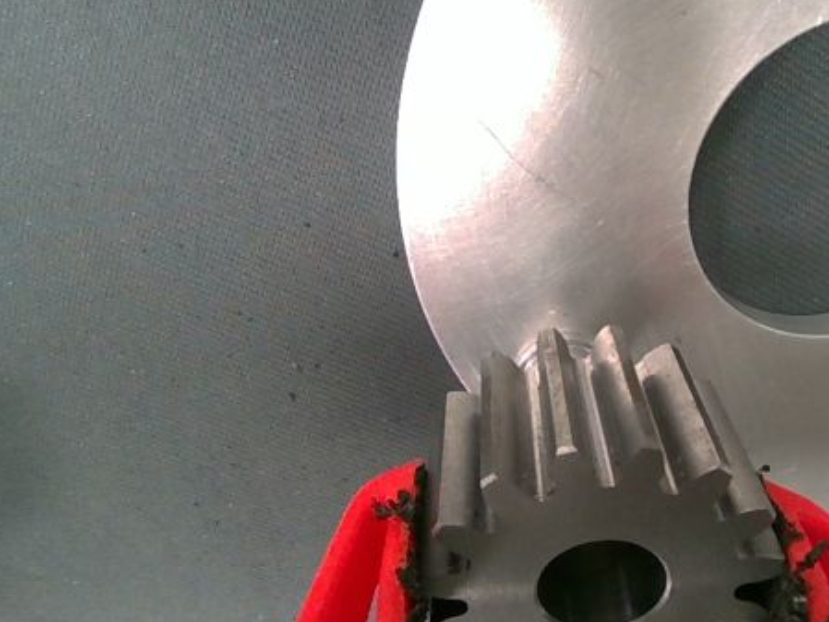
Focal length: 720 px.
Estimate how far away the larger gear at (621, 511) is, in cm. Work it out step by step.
Physical span ≈ 3.7 cm
Opposite edges: (431, 518), (773, 507)
Span in the image = √((773 - 431)² + (518 - 507)²) = 342 px
Depth = focal length · physical span / span in the image = 720 · 3.7 / 342 = 7.8 cm
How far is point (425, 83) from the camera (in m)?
0.101
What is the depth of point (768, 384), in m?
0.128
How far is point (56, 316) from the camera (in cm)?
12.2
